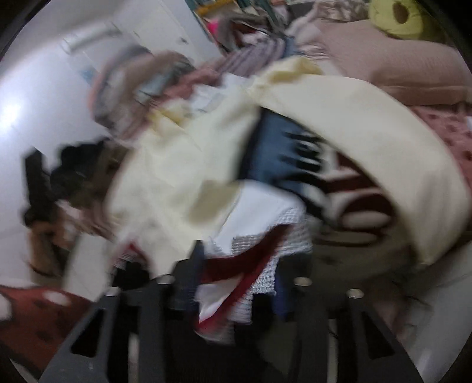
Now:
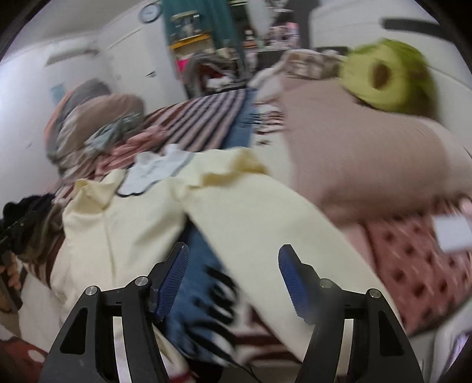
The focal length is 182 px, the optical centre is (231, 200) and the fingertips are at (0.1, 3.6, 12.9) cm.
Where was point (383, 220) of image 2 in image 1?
[423, 106]
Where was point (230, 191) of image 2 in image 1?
[297, 85]
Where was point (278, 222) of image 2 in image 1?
[343, 95]
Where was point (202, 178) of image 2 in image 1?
[270, 79]
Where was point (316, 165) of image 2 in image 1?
[361, 62]
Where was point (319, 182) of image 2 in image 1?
[365, 69]
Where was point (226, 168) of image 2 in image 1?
[290, 68]
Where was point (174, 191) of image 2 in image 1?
[246, 91]
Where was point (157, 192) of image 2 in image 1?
[229, 97]
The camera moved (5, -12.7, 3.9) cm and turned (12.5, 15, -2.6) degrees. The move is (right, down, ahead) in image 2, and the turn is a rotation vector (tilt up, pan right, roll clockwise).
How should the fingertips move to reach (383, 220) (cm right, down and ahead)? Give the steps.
Match in image 1: (423, 106)
Lens distortion: too large to triangulate
Depth by eye: about 19.1 cm
Right of the camera: about 21.6 cm
Down from the camera: about 2.8 cm
Offset = (right, down, depth) - fingertips = (21.6, 2.8, 19.1) - (0.1, 3.6, 12.9) = (21.5, -0.8, 6.2) cm
If I closed now, would that point be between the fingertips? no
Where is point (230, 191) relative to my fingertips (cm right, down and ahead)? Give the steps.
Match in image 1: (297, 85)
Lens distortion: too large to triangulate
Depth by eye: about 28.2 cm
Right of the camera = (x - centre x) * depth / focal length = (230 - 231) * 28.2 / 182 = -0.2 cm
Down from the camera = (y - centre y) * depth / focal length = (191 - 200) * 28.2 / 182 = -1.4 cm
Offset = (right, down, depth) - fingertips = (-0.2, -1.4, 28.2) - (0.1, 3.6, 12.9) = (-0.3, -5.0, 15.3) cm
If I closed now, would that point be between the fingertips? no
